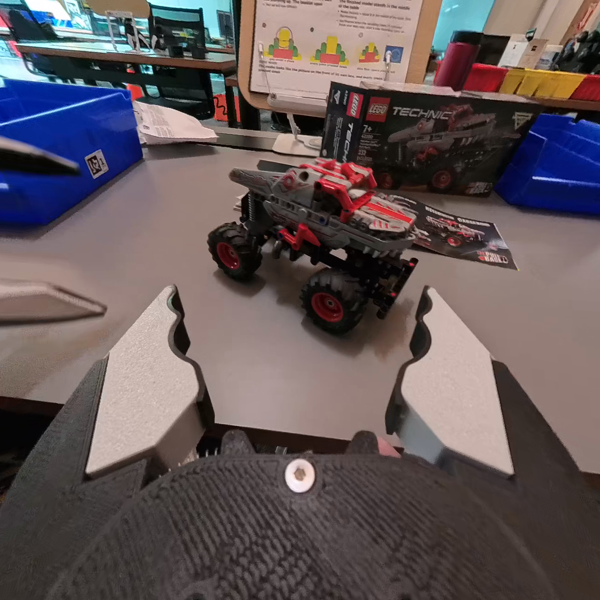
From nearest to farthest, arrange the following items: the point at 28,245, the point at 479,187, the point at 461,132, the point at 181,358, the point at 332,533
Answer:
1. the point at 332,533
2. the point at 181,358
3. the point at 28,245
4. the point at 461,132
5. the point at 479,187

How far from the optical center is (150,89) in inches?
82.25

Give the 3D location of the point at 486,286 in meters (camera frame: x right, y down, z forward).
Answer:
(0.212, -0.016, 0.287)

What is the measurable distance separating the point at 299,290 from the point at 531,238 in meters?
0.369

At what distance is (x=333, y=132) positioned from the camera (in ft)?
1.464

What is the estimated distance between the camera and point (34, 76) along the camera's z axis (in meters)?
3.708

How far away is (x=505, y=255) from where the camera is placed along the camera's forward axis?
0.334 meters

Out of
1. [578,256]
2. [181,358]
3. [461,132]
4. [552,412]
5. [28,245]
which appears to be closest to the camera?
[181,358]

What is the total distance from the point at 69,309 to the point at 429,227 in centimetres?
39.9

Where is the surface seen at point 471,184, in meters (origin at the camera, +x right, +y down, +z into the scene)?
(0.308, -0.207, 0.452)

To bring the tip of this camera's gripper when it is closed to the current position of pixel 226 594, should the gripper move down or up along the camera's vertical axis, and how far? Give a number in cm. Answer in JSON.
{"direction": "down", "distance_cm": 5.8}

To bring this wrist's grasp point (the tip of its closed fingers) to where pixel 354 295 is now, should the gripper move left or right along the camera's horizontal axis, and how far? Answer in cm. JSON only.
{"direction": "right", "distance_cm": 4.1}

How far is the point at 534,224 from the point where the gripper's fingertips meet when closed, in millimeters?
467

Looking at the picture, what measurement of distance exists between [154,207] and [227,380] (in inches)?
11.88

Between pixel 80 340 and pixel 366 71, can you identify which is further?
pixel 366 71

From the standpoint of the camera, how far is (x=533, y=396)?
0.196m

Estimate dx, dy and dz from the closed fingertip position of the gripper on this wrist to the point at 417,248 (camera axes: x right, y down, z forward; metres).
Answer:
(0.156, -0.053, 0.180)

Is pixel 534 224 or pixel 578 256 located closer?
pixel 578 256

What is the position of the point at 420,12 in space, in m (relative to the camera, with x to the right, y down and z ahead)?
(0.204, -0.488, 0.428)

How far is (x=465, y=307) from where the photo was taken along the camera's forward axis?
0.260 m

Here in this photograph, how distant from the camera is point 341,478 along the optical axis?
0.161 feet

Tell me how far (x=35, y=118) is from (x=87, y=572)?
42.7 centimetres

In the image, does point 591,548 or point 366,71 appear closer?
point 591,548

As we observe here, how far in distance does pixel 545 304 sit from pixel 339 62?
511 mm

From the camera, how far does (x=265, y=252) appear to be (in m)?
0.306

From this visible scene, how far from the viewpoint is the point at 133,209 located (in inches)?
14.01

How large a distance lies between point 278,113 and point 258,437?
1.844m
